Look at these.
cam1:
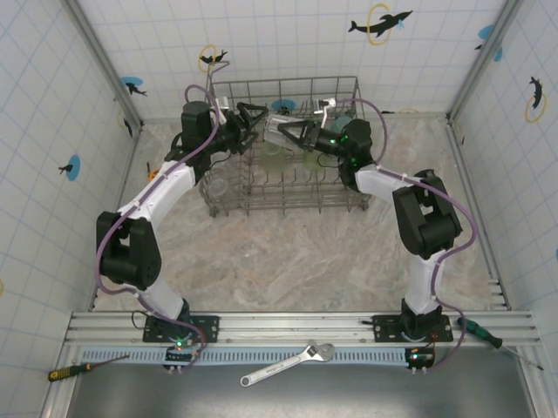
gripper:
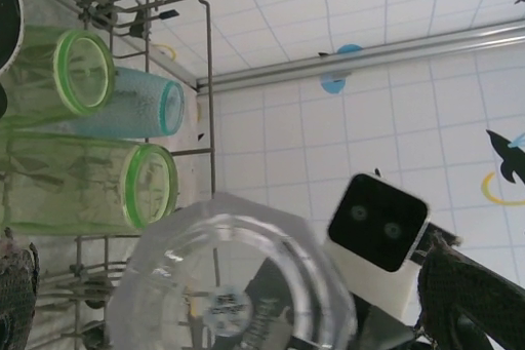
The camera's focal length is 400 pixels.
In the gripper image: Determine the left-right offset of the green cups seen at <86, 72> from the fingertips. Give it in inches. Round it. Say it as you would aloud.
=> four inches to the left
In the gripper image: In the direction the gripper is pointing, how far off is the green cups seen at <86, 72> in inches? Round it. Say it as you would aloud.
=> eight inches
